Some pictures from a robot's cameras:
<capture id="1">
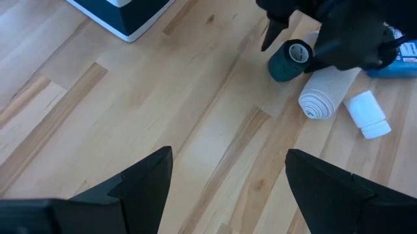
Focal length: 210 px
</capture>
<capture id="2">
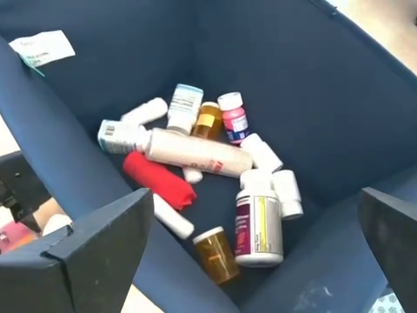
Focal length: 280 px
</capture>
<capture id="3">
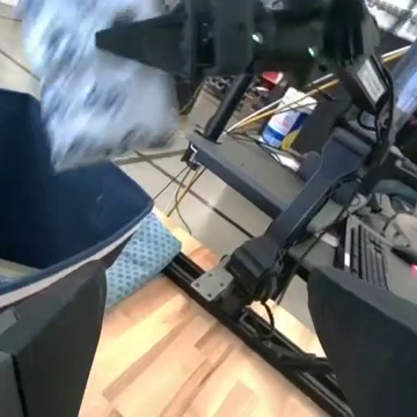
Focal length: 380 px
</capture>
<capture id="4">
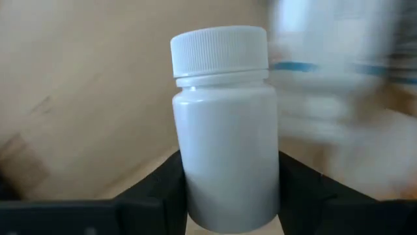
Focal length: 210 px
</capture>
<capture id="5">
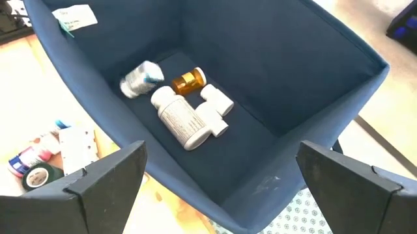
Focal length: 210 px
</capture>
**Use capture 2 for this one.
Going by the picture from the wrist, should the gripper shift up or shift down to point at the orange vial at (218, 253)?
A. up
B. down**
B

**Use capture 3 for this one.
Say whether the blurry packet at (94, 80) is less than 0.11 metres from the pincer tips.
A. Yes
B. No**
B

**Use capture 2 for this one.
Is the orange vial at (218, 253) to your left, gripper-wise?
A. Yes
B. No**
A

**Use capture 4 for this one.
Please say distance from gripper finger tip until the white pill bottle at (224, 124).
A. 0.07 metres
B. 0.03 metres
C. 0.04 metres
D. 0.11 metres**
C

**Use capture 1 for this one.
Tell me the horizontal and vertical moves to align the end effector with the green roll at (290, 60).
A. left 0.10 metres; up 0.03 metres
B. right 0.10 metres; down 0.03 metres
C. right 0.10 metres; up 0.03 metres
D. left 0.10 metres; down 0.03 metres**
C

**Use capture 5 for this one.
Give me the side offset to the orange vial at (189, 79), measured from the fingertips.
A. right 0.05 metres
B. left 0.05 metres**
B

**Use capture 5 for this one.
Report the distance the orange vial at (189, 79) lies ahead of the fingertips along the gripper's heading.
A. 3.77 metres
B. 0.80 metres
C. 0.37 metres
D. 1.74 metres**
C

